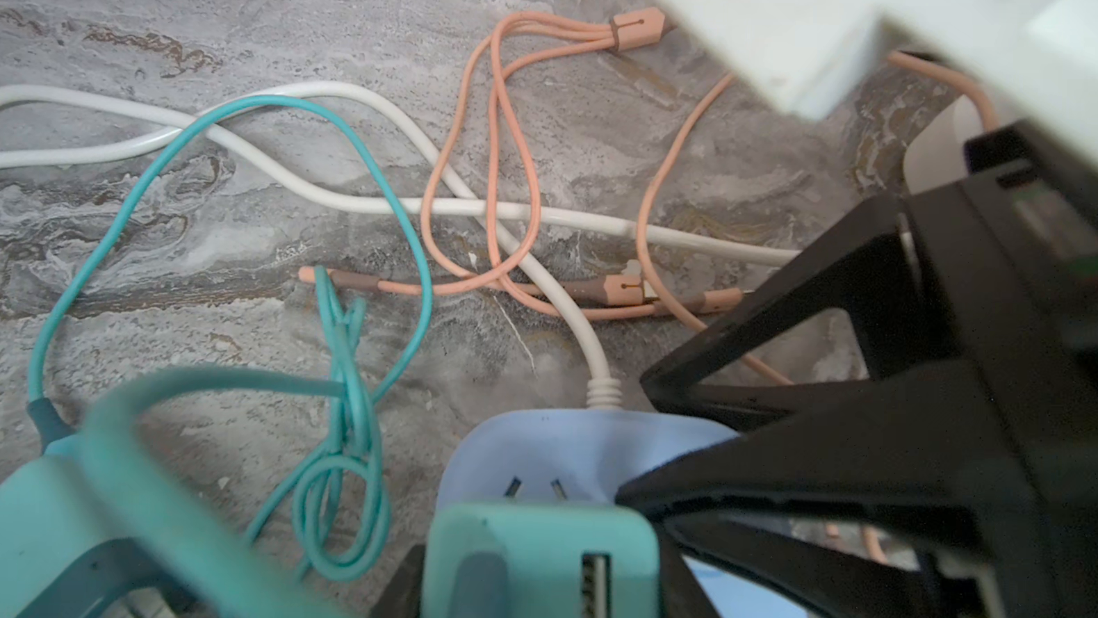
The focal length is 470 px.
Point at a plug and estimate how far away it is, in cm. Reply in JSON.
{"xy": [566, 606], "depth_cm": 7.7}
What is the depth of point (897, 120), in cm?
20.6
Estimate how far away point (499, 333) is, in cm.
17.5
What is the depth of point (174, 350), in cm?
17.4
